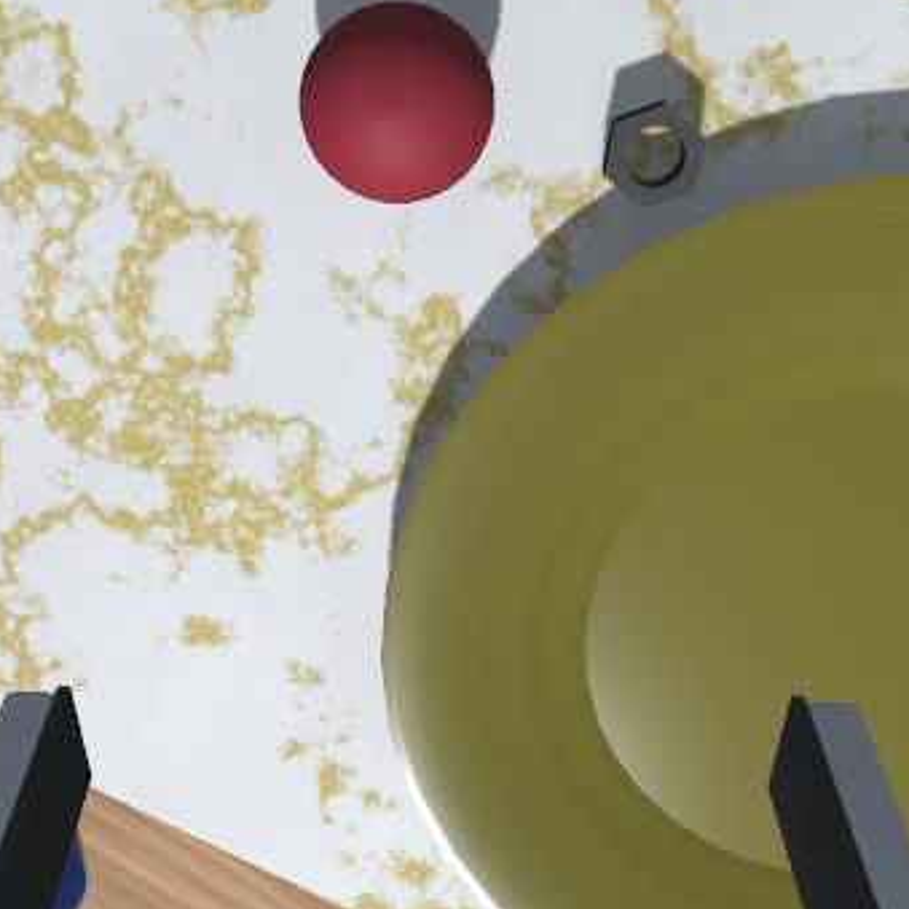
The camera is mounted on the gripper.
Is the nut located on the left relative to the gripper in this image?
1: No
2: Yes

1

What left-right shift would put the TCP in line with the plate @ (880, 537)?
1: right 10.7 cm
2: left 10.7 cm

1

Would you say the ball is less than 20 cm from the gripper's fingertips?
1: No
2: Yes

2

